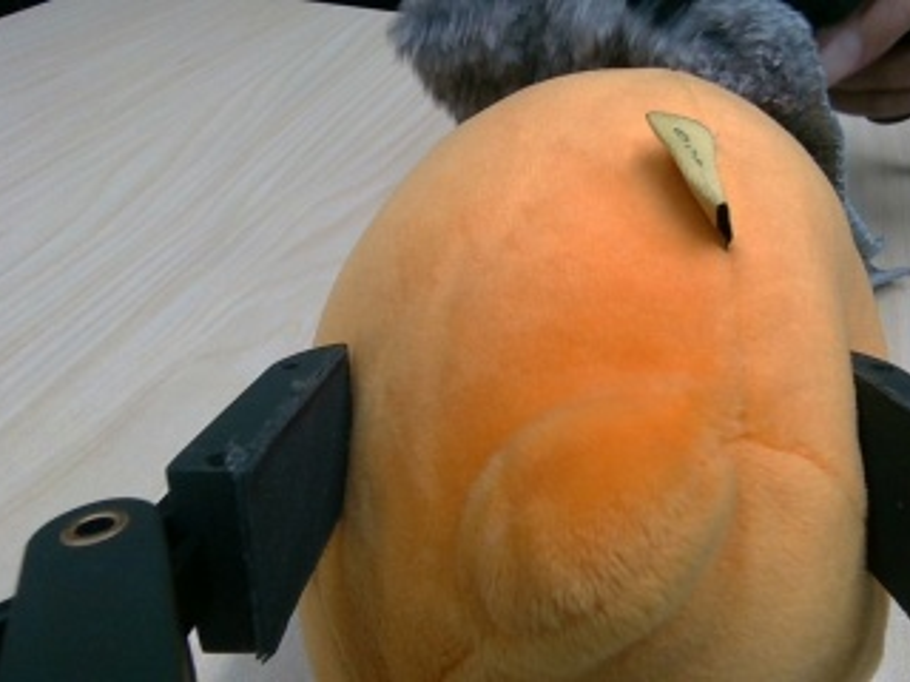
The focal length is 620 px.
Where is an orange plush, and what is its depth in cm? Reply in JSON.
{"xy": [601, 527], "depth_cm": 6.4}
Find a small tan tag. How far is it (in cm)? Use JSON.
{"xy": [686, 134], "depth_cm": 7.9}
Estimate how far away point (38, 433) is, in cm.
18.2
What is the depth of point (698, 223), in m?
0.079
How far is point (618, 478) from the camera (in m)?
0.066
